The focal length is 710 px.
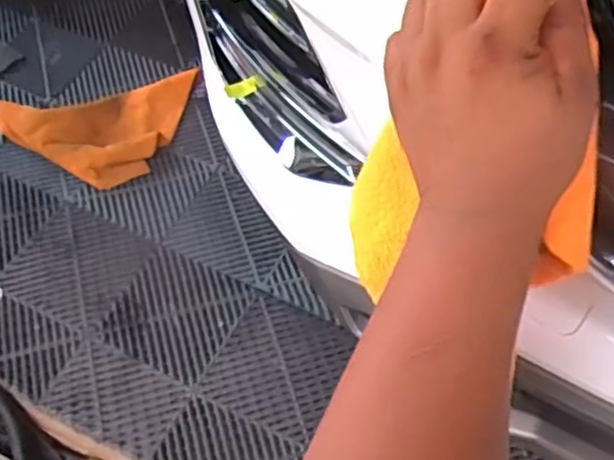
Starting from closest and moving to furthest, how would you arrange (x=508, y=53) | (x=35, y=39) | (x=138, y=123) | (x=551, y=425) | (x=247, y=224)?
(x=508, y=53), (x=551, y=425), (x=247, y=224), (x=138, y=123), (x=35, y=39)

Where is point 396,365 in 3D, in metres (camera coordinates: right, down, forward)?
(0.041, 0.062, 0.323)

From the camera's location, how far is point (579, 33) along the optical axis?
1.099 ft

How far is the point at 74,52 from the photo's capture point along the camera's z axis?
5.066 ft

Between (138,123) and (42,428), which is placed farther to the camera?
(138,123)

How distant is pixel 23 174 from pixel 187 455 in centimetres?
65.1

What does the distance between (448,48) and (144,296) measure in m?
0.92

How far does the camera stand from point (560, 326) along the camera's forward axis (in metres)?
0.59

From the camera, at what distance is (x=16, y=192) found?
51.30 inches

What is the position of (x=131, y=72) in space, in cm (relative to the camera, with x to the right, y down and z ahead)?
(-37.7, -33.9, 151.0)

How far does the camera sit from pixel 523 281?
33.7 cm

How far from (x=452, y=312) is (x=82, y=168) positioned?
110.4 cm

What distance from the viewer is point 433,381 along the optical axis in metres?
0.32

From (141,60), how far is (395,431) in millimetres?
1370

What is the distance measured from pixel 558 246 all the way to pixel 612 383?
22.4 centimetres

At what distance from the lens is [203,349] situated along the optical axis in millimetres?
1110

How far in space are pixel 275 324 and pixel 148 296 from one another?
22.0 cm

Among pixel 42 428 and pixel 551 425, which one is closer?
pixel 551 425

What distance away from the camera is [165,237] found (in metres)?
1.23

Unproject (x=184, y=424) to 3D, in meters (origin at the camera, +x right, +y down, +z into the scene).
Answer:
(-0.180, 0.287, 1.028)

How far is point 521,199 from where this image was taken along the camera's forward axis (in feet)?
1.07

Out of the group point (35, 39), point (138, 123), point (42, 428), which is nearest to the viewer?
point (42, 428)

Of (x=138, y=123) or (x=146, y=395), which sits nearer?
(x=146, y=395)
